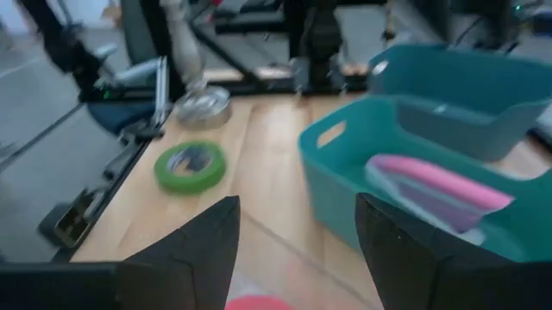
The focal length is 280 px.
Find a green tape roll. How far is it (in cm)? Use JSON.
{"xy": [183, 179], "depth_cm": 44.8}
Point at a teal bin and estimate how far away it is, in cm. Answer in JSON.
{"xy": [474, 95], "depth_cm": 54.4}
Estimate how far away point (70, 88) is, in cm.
309.3
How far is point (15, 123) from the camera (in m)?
2.529
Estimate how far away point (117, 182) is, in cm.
48.6
